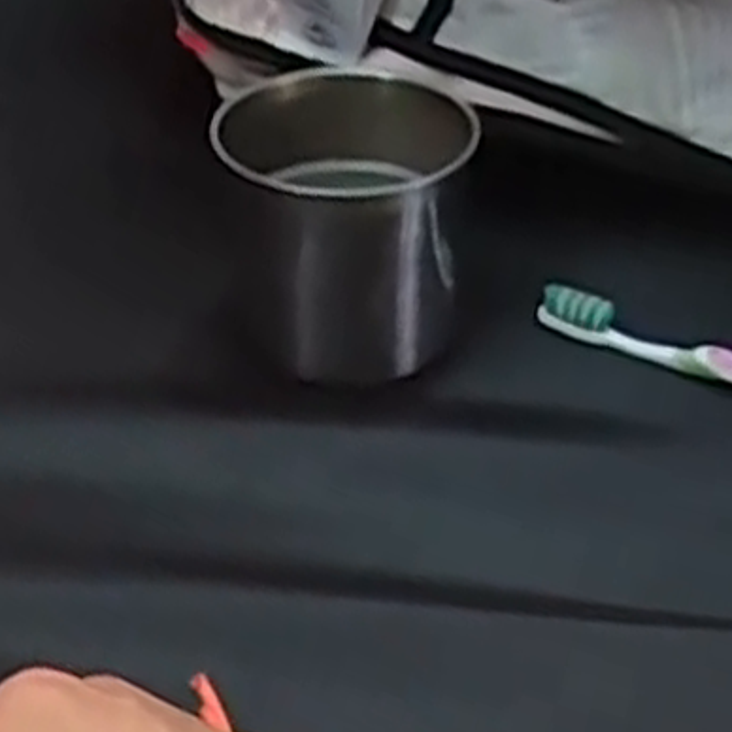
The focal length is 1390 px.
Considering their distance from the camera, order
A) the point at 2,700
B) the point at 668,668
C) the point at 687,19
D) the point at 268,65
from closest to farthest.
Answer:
the point at 2,700
the point at 668,668
the point at 687,19
the point at 268,65

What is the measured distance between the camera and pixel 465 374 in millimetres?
560

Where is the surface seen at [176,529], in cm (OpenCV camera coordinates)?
(-6.6, 5.7, 48.5)

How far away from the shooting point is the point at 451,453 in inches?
20.83

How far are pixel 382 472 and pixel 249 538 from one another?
0.200 ft

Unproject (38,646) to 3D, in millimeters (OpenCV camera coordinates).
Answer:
(-105, 90, 446)

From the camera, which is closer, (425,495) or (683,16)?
(425,495)

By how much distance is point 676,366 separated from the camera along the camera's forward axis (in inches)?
22.29

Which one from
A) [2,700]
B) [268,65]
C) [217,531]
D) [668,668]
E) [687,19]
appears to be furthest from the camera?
[268,65]

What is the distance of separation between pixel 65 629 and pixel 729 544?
23.1cm

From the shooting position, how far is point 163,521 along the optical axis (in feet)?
1.601

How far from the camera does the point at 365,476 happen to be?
0.516 m

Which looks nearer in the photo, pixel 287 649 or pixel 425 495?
pixel 287 649

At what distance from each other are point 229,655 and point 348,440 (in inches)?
4.30

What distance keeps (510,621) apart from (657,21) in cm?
29.8

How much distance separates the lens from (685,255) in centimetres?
61.8

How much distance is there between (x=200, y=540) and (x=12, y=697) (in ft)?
0.534

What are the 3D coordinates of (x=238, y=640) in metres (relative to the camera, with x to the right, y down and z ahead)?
(-0.041, 0.089, 0.451)

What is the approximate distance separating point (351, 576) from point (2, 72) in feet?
1.395

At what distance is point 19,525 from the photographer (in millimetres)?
479

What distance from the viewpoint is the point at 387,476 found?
0.518m

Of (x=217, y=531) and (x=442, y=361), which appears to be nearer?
(x=217, y=531)

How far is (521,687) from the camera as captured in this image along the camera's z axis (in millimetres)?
442
